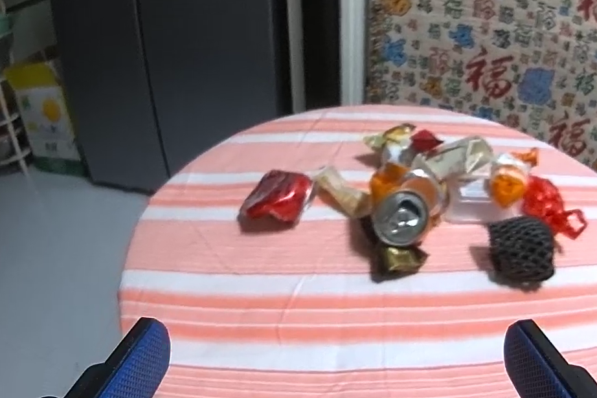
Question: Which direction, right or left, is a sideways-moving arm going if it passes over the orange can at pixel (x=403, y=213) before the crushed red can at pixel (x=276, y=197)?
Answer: left

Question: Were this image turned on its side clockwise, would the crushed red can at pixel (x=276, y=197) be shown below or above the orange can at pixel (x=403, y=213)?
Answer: above

